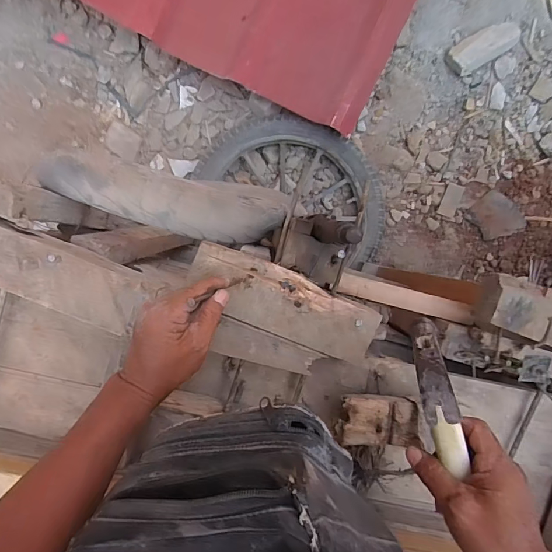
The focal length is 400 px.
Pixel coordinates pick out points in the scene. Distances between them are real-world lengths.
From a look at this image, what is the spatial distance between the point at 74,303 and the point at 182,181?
20.4 centimetres

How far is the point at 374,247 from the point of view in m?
1.114

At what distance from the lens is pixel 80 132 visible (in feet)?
3.699

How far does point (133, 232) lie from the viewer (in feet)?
2.226

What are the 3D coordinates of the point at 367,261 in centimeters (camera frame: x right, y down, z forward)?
(25.4, -4.1, 110.4)

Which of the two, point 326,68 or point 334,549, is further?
point 326,68

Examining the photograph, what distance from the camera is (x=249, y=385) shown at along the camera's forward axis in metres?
0.522

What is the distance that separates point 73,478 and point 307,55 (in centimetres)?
100.5

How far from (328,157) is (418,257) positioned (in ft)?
1.320

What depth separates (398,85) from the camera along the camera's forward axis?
114.1cm

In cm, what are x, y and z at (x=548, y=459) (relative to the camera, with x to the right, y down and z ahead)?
(38.2, 25.7, 55.7)

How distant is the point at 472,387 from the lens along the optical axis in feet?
1.785

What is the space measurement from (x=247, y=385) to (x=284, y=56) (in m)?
0.841

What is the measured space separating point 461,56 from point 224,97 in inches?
26.45

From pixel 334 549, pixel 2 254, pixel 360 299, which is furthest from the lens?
pixel 360 299

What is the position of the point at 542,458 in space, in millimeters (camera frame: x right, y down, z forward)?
(374, 256, 557)

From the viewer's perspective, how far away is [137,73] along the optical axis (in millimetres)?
1128

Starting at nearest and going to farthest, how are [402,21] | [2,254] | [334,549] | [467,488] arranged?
[334,549], [467,488], [2,254], [402,21]

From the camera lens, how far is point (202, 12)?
997mm

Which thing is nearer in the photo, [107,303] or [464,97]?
[107,303]

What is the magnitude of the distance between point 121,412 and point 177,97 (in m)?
1.029

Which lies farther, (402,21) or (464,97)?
(464,97)

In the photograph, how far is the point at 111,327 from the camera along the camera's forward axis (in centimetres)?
46.5
